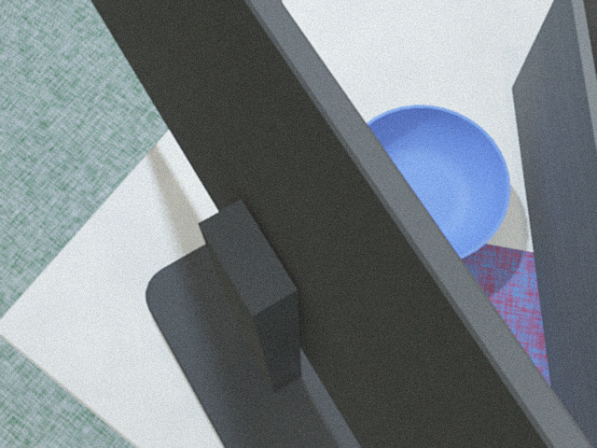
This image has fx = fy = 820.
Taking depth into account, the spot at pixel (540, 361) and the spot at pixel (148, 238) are three hundred forty-one millimetres apart.
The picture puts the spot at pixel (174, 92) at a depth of four hundred fifty millimetres.
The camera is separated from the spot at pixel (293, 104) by two hundred seventeen millimetres.
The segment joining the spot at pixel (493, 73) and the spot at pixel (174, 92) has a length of three hundred ninety-seven millimetres.
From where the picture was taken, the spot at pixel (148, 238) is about seven hundred five millimetres away.
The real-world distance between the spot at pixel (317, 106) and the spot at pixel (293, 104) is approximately twenty-one millimetres.
